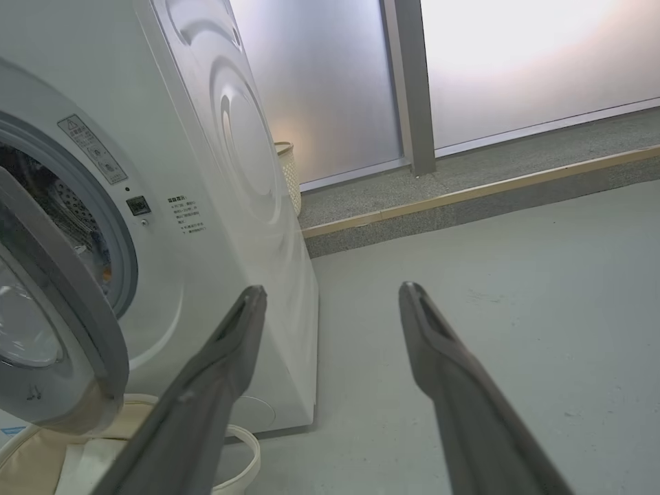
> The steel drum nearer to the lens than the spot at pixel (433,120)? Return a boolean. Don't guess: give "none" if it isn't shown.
True
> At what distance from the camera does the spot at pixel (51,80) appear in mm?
~346 millimetres.
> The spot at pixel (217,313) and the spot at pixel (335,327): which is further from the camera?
The spot at pixel (335,327).
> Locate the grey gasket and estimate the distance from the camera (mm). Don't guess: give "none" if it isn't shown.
(124,275), 479 millimetres
